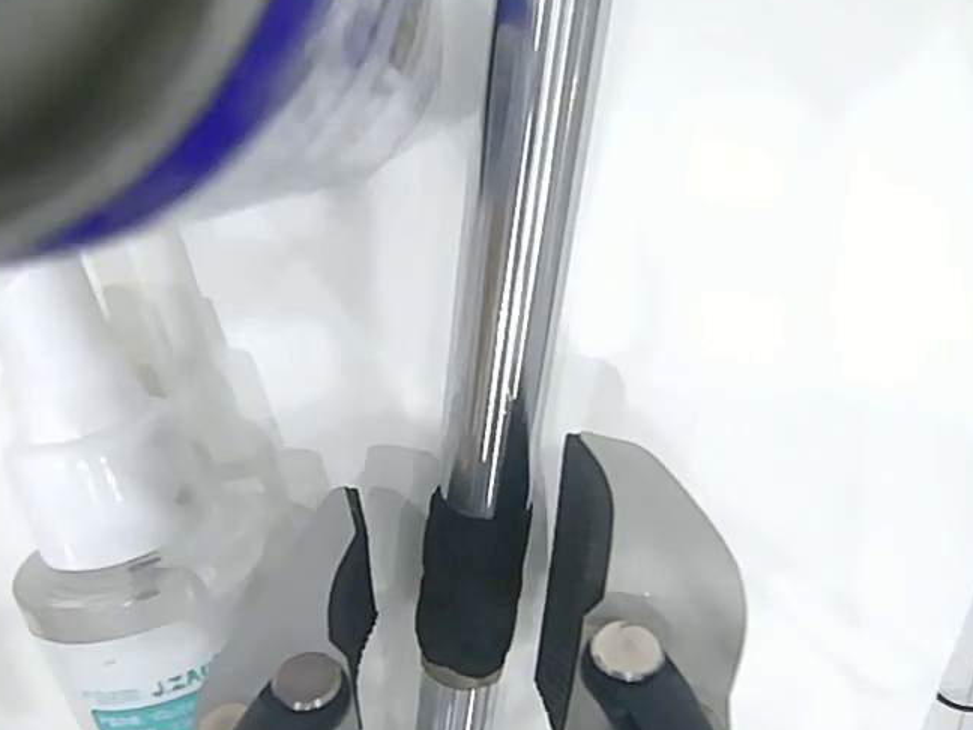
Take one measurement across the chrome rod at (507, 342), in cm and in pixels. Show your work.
True size ~ 1.6 cm
Edge pixels: (454, 335), (552, 348)
Size in the image = sqrt((552 - 454)**2 + (348 - 335)**2) = 99 px
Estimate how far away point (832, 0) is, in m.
0.10
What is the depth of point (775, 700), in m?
0.16
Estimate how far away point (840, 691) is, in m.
0.16
